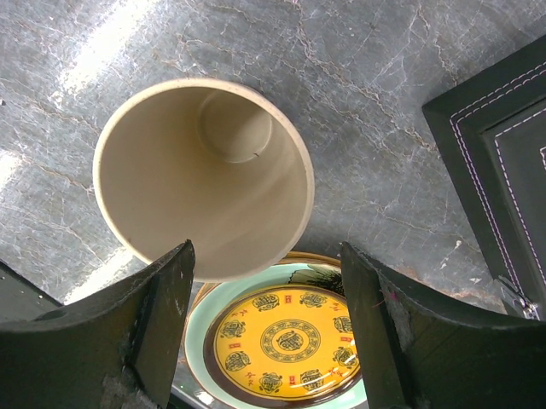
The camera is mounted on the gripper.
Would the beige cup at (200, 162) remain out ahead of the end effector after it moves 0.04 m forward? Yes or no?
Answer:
Yes
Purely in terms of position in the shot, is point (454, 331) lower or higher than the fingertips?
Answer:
Lower
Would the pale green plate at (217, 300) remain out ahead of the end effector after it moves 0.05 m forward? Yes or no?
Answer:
No
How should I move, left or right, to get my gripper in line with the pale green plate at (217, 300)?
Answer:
left
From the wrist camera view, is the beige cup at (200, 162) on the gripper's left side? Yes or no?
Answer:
Yes
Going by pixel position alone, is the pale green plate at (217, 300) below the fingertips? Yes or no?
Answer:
Yes
